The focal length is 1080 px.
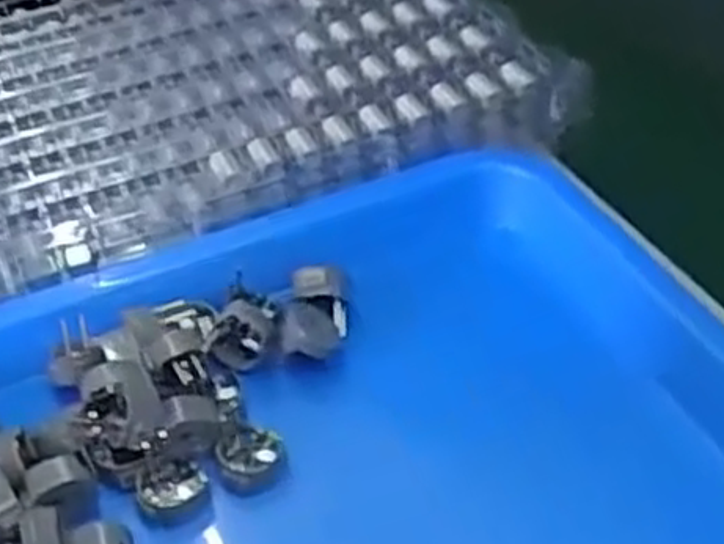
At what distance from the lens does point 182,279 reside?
0.489 meters

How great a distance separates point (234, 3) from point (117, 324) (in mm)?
261

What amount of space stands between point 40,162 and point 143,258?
0.320ft

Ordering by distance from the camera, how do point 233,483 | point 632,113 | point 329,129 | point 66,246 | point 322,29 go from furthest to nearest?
point 632,113
point 322,29
point 329,129
point 66,246
point 233,483

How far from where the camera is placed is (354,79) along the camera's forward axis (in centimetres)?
56.1

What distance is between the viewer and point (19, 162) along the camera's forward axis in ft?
1.782

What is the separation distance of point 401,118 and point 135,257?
0.491 ft

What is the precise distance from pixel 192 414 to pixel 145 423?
0.064ft

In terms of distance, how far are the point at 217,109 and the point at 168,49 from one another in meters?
0.069

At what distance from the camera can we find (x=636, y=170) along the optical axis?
1.087m

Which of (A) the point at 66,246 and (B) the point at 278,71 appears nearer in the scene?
(A) the point at 66,246

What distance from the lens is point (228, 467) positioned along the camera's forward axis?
0.426 m

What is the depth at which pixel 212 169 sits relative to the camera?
0.529 m

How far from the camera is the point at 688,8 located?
953 millimetres

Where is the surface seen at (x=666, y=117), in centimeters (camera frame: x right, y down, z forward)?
(28.2, -14.5, 104.1)

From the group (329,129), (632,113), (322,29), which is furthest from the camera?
(632,113)

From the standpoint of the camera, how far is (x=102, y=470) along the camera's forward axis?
0.421 metres

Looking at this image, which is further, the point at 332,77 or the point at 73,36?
the point at 73,36

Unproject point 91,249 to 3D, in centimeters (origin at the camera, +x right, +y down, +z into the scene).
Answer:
(-12.6, -1.1, 49.3)

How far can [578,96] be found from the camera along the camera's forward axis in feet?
1.822

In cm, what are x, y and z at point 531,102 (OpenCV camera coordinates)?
(8.6, -8.7, 56.5)

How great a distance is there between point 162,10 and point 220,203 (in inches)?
7.80

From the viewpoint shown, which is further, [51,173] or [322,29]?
[322,29]
